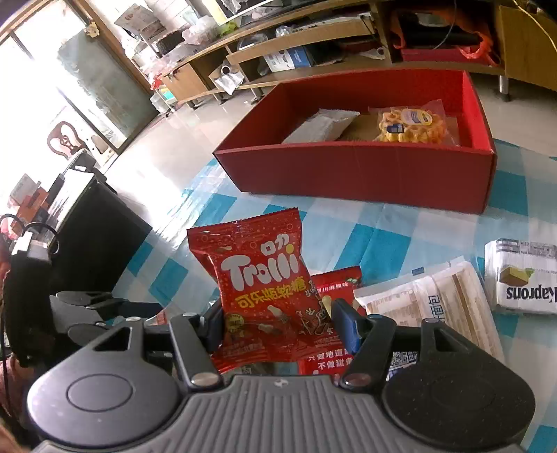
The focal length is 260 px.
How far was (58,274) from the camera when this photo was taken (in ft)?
1.034

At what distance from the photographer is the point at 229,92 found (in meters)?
1.160

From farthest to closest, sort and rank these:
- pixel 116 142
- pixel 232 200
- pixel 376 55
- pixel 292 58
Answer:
pixel 116 142 → pixel 292 58 → pixel 376 55 → pixel 232 200

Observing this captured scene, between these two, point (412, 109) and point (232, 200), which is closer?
point (412, 109)

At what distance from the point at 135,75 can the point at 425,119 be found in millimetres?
2996

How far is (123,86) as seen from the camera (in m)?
2.052

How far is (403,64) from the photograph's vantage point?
0.637m

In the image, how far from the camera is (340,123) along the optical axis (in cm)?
30.3

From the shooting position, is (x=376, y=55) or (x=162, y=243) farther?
(x=376, y=55)

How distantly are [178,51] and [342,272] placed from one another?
1.556 m

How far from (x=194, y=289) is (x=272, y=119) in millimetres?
257

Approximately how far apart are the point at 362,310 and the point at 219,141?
1.160 meters

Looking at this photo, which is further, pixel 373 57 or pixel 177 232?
pixel 373 57

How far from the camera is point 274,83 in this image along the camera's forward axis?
97.3cm

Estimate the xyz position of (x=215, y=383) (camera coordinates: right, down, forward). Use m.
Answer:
(-0.016, 0.034, 0.055)

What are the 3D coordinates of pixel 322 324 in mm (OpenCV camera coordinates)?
(22, 42, 129)

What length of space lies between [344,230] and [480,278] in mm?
132

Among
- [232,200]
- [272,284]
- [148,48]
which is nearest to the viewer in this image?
[272,284]

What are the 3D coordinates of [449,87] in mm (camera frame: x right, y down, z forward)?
(214, -197, 233)

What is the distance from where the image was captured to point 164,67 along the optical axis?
127.5 cm

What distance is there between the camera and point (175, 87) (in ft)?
4.782

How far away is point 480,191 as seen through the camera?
0.161 meters

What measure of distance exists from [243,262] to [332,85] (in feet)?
1.018
